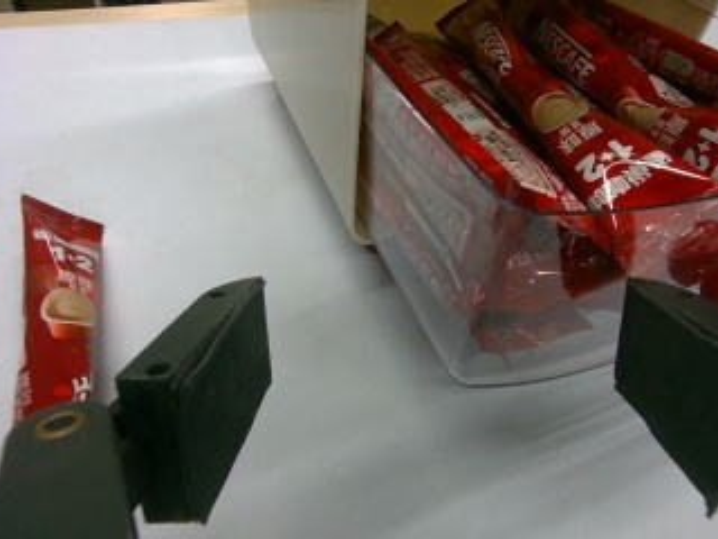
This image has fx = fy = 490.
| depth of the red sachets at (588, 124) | 114 millimeters |
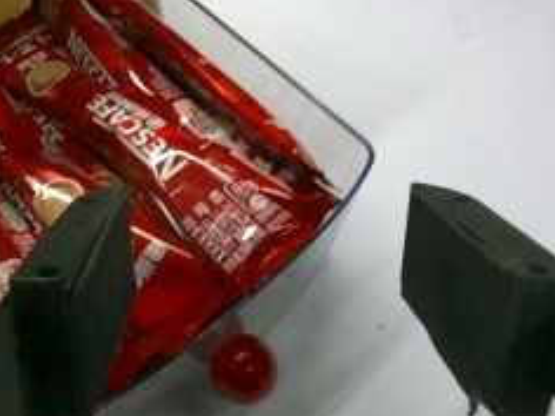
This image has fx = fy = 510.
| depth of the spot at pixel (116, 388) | 99 millimeters |
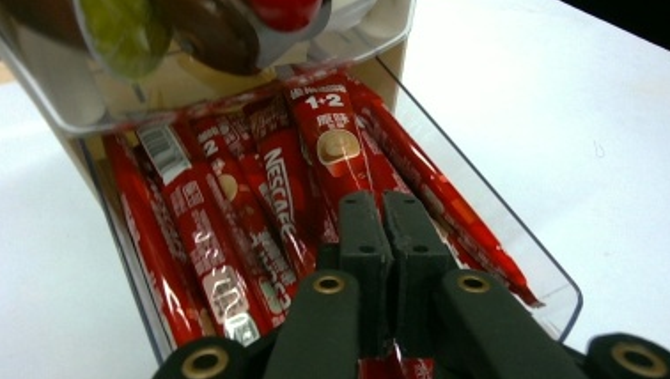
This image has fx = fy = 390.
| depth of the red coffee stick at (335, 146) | 135 millimeters |
